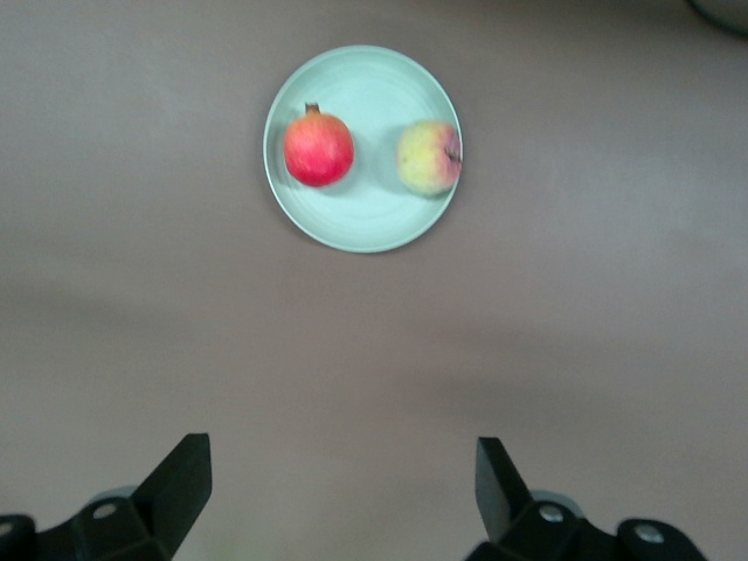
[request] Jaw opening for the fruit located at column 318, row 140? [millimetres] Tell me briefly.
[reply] About 75 millimeters.
